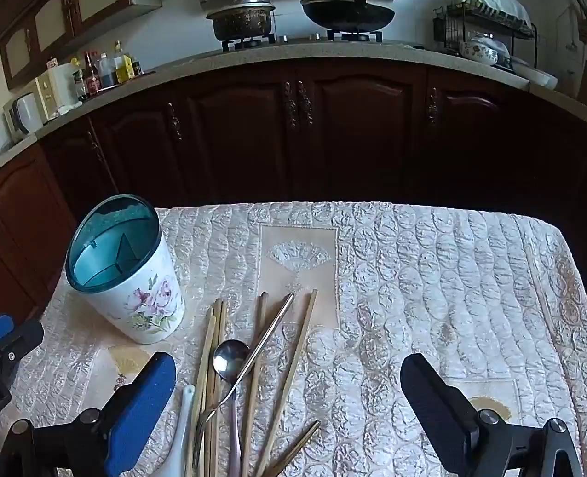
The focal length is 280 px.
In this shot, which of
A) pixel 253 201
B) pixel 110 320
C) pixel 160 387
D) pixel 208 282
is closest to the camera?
pixel 160 387

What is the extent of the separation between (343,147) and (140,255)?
0.76 meters

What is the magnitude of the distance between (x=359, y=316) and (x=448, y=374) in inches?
4.67

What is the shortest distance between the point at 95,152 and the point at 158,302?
1046 millimetres

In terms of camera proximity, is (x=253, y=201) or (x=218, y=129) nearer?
(x=218, y=129)

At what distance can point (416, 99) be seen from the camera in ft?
2.47

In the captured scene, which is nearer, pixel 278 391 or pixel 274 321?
pixel 278 391

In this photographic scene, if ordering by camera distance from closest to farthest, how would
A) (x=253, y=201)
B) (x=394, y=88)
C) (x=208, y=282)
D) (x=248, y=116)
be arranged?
(x=208, y=282) → (x=394, y=88) → (x=248, y=116) → (x=253, y=201)

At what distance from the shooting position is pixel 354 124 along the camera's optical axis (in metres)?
0.84

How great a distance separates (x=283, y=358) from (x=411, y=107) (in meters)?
0.83

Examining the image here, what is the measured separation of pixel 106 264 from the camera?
11.33 inches

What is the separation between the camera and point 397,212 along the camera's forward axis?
362 millimetres

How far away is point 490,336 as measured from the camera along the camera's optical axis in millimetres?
254

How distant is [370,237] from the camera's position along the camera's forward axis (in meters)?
0.35

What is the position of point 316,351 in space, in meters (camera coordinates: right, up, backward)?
(0.024, -0.114, -0.271)

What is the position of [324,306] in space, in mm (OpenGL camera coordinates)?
(36, -77, -314)

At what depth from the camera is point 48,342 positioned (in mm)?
284

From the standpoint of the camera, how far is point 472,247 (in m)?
0.33

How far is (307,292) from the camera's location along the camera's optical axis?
1.082 ft

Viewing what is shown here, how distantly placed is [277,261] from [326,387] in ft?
0.56

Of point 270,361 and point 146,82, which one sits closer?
point 270,361

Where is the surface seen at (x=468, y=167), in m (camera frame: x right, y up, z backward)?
(0.620, 0.275, -0.856)

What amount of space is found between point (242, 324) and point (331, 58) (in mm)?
773
